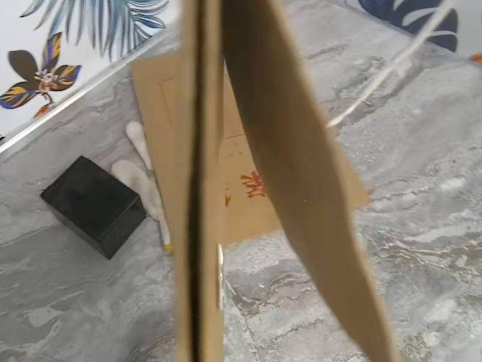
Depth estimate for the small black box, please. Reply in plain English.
That's 46.7 centimetres.
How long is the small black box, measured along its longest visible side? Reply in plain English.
around 11.3 centimetres
